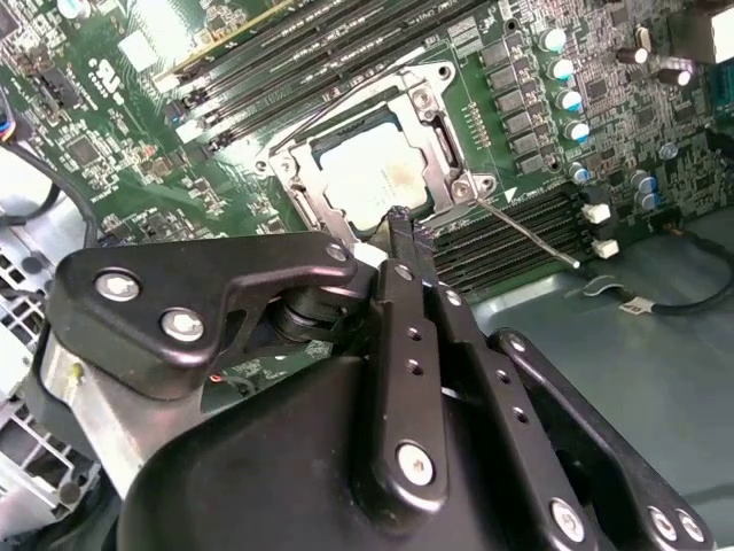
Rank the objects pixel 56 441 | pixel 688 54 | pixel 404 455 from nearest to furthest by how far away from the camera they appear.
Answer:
1. pixel 404 455
2. pixel 688 54
3. pixel 56 441

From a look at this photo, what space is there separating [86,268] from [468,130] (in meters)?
0.18

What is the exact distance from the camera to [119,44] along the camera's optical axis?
194mm

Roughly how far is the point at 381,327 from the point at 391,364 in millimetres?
13

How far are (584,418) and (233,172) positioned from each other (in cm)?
18.4

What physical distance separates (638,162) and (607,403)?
11.6 cm

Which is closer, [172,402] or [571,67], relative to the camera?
[172,402]

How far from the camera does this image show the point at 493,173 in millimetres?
218

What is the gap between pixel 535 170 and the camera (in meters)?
0.21

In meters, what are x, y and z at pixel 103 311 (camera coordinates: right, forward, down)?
(-0.038, 0.066, 0.006)

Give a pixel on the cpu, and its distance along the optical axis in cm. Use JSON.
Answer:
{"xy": [373, 185], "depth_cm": 21.4}

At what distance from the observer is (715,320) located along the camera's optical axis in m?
0.18

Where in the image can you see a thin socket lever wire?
(539,235)

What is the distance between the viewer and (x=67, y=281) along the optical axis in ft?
0.22

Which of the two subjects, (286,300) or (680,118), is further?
(680,118)

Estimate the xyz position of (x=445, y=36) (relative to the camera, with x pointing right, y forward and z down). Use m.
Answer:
(0.034, 0.189, -0.099)

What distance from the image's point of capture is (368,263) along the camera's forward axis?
4.99 inches

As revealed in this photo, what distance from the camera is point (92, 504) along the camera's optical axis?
258 mm

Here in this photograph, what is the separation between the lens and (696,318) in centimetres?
18.3
